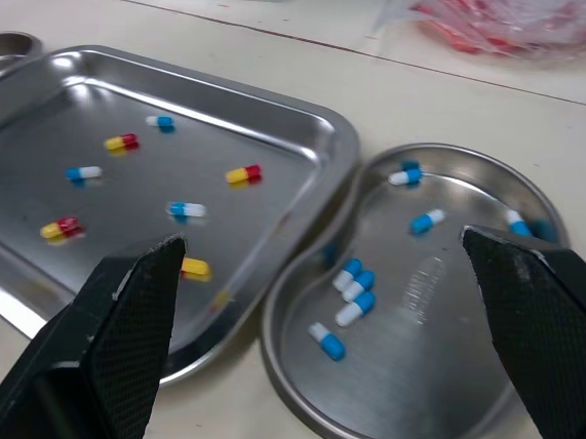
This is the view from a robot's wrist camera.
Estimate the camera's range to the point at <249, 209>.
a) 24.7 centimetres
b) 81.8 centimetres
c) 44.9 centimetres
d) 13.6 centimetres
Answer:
a)
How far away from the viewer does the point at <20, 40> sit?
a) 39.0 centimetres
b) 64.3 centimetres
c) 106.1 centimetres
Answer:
a)
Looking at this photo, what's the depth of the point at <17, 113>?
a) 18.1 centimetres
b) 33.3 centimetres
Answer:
b)
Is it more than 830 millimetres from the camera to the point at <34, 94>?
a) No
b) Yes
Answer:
a)
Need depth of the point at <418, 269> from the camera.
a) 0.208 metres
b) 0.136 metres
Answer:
a)
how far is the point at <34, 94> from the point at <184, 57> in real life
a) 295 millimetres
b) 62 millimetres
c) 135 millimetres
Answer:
c)
